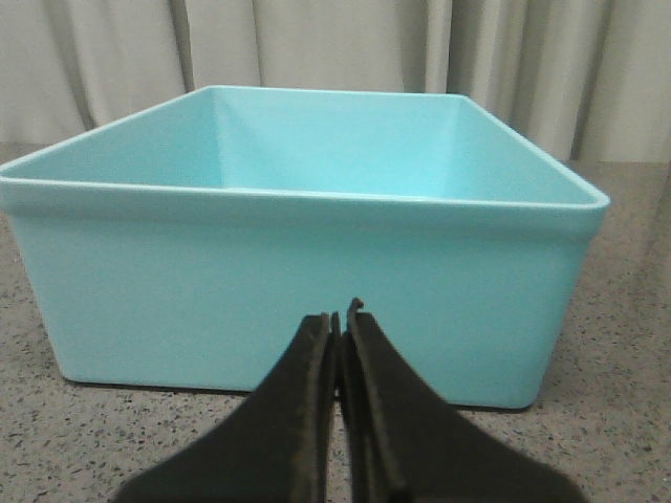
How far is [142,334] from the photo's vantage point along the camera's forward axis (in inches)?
8.75

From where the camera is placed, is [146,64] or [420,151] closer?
[420,151]

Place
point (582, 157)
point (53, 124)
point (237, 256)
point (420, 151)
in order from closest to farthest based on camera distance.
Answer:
1. point (237, 256)
2. point (420, 151)
3. point (53, 124)
4. point (582, 157)

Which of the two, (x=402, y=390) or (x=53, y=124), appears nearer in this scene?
(x=402, y=390)

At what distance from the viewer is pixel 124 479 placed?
192mm

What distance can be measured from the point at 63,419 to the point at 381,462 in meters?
0.204

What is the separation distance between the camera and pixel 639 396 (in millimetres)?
246

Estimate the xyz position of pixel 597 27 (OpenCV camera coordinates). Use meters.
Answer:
(0.328, -0.252, 0.653)

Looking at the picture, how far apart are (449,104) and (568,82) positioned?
0.906 feet

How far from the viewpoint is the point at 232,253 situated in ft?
0.658

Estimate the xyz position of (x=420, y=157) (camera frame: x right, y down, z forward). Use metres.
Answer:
(0.081, -0.068, 0.494)

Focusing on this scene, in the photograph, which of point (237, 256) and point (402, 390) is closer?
point (402, 390)

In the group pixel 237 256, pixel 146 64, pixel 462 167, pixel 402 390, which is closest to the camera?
pixel 402 390

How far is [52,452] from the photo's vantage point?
20.5 cm

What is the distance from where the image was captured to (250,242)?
198mm

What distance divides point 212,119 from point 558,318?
1.185ft

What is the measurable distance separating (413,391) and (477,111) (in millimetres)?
356

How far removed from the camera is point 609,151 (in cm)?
70.5

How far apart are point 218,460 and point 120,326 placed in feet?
0.584

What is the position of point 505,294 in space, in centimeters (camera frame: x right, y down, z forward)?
(6.7, 2.6, 20.4)

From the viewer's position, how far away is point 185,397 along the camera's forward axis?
235 mm

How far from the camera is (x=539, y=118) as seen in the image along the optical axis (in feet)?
2.269

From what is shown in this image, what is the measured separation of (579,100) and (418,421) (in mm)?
708
